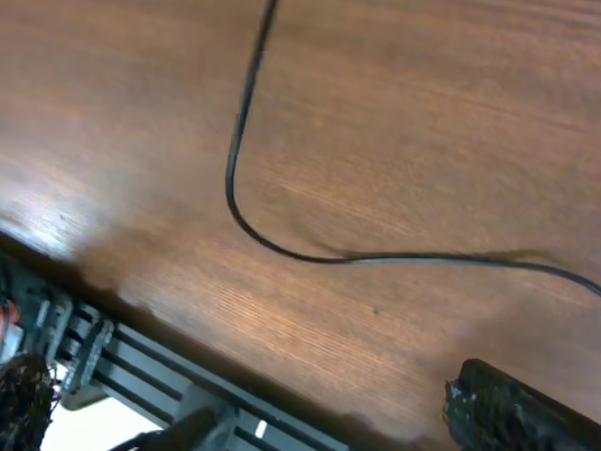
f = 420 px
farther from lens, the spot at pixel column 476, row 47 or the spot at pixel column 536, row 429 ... The spot at pixel column 476, row 47.
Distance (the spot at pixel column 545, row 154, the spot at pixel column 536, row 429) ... 0.27 m.
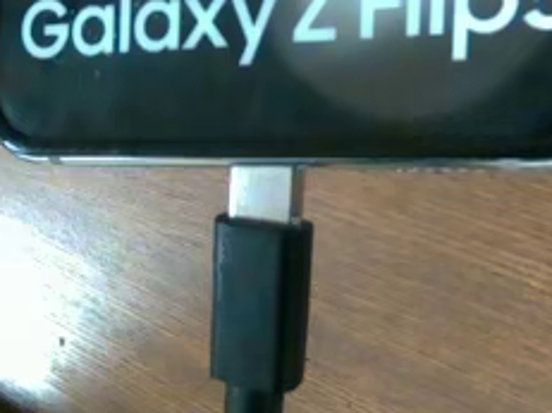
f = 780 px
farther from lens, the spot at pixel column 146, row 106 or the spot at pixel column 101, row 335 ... The spot at pixel column 101, row 335.
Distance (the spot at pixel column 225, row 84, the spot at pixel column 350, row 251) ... 0.23 m.
